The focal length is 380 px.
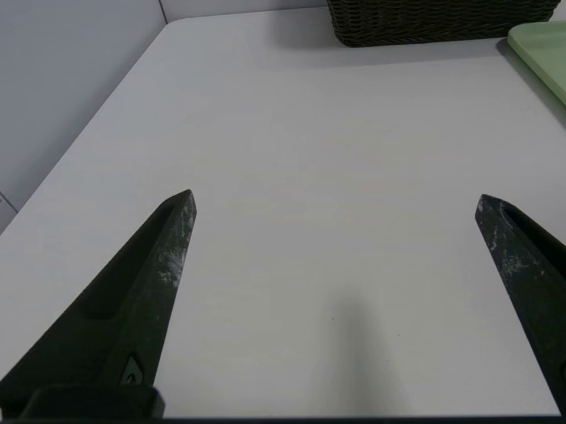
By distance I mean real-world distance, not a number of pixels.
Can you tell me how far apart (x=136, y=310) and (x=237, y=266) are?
0.148 meters

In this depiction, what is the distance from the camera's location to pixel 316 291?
206 mm

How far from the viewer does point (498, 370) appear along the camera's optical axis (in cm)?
16.2

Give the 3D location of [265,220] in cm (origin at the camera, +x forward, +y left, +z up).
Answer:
(25.0, 1.1, -0.6)

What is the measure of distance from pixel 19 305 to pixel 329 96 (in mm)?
287

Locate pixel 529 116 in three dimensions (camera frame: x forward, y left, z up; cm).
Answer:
(29.6, -20.1, 7.8)

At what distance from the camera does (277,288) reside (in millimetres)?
211

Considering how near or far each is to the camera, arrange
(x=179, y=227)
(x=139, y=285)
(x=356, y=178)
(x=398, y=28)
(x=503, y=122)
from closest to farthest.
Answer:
(x=139, y=285) < (x=179, y=227) < (x=356, y=178) < (x=503, y=122) < (x=398, y=28)

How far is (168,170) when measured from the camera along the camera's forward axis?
30.5 centimetres

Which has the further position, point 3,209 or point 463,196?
point 3,209

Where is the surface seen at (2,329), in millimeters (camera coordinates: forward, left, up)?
(217, 154, -65)

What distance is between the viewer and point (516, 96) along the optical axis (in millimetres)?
319

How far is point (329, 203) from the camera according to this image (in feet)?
0.834

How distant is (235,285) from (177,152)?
5.98 inches

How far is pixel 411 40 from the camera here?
42.2 centimetres

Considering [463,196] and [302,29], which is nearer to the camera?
[463,196]

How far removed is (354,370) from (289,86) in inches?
11.50

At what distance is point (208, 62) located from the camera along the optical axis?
0.453m

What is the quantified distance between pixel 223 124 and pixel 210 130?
0.014 m

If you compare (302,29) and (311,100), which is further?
(302,29)

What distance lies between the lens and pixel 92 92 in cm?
41.0

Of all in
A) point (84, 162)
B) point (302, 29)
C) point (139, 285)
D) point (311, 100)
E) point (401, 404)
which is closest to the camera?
point (139, 285)
